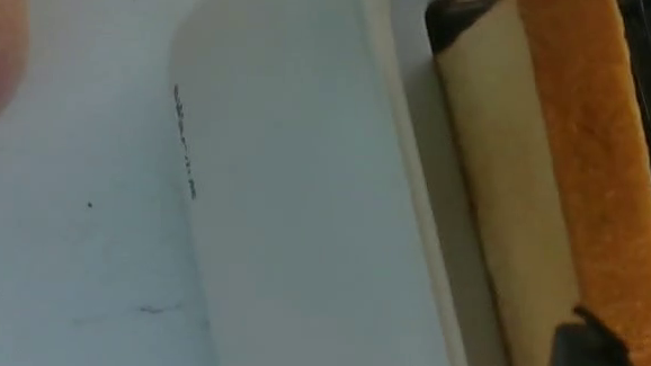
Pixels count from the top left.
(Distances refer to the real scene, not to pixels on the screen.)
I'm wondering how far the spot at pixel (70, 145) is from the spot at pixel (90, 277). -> 0.042m
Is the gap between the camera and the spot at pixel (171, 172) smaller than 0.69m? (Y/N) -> Y
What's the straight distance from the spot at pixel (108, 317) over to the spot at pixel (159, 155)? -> 0.053m
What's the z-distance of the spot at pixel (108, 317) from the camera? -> 0.320m
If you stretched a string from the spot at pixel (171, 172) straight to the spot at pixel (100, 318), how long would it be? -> 0.051m
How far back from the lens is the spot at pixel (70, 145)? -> 0.324m
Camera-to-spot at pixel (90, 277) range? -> 0.321m
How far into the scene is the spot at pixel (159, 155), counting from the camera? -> 0.335m
